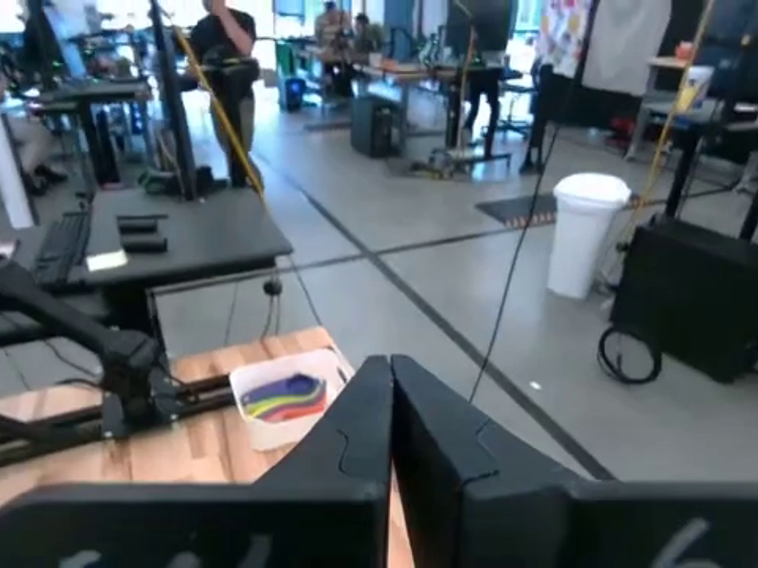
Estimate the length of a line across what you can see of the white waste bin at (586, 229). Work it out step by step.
True size ≈ 71.4 cm
Edge pixels: (549, 289), (600, 174)
Size in the image = sqrt((600 - 549)^2 + (289 - 174)^2) = 126 px
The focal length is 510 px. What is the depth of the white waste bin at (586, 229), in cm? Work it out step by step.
Depth = focal length * true size / size in the image = 510 * 71.4 / 126 = 289.0 cm
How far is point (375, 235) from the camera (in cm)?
373.6
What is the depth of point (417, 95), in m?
5.455
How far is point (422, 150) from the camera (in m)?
5.333
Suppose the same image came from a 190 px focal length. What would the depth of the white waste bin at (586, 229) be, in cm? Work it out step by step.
Depth = focal length * true size / size in the image = 190 * 71.4 / 126 = 107.7 cm
